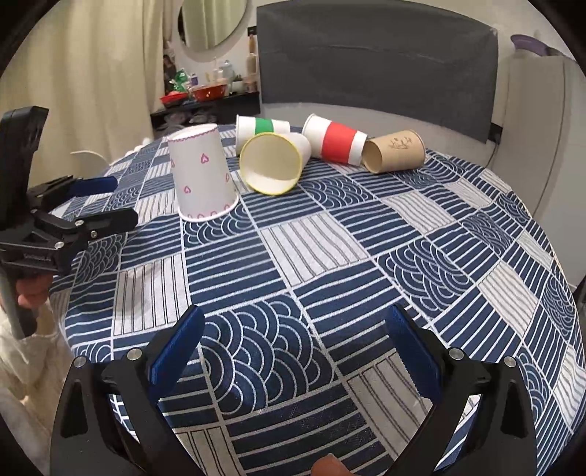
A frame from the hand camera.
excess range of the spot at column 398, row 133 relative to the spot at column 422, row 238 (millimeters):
87
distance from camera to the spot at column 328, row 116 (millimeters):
948
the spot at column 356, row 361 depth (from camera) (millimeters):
116
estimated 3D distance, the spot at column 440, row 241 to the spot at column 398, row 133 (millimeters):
188
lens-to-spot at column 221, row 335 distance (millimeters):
131
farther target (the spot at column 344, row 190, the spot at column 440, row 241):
spot at column 344, row 190
